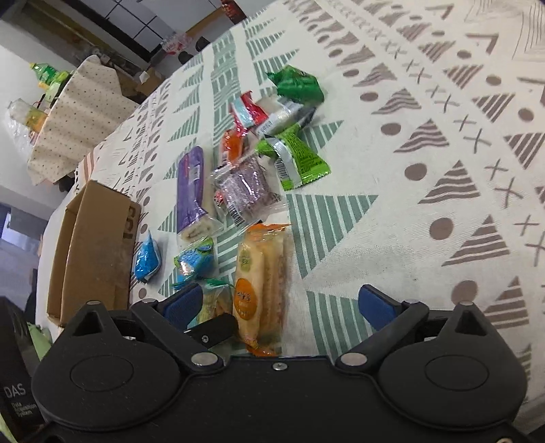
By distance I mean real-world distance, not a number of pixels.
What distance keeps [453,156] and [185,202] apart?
248 millimetres

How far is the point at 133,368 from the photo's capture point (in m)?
0.05

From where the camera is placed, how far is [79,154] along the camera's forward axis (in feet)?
2.35

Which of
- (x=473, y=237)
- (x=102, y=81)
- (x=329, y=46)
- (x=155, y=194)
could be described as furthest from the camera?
(x=102, y=81)

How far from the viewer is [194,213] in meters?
0.24

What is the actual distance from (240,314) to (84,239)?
237 millimetres

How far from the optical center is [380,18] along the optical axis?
229 mm

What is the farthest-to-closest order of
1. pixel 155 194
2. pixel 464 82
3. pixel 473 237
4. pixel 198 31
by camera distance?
pixel 198 31 → pixel 155 194 → pixel 464 82 → pixel 473 237

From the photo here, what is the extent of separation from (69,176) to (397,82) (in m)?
1.55

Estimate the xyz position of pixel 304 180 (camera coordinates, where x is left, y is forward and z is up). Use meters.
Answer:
(-0.020, 0.209, 0.036)

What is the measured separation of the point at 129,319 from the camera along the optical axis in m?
0.08

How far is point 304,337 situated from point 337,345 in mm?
25

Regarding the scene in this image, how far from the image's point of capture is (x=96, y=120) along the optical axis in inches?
27.89

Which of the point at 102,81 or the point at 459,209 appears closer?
the point at 459,209

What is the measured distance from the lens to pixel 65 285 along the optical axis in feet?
0.71

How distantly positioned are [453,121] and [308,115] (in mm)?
133

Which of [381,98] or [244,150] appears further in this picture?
[244,150]

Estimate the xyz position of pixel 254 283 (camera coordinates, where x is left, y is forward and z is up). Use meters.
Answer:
(0.018, 0.174, -0.041)

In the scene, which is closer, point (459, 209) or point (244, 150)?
point (459, 209)

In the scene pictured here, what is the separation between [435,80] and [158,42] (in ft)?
11.42

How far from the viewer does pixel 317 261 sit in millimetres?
183

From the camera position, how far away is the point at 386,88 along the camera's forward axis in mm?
200

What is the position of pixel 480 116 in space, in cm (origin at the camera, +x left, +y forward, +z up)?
(-16.0, 14.2, 8.6)
